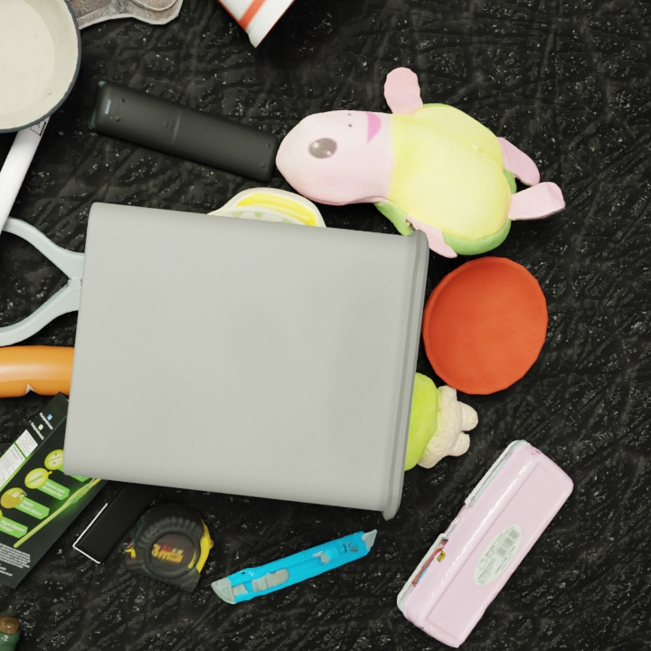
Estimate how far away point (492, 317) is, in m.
0.722
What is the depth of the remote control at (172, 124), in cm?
64.8
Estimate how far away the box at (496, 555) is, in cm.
78.4
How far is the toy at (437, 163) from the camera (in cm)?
66.8
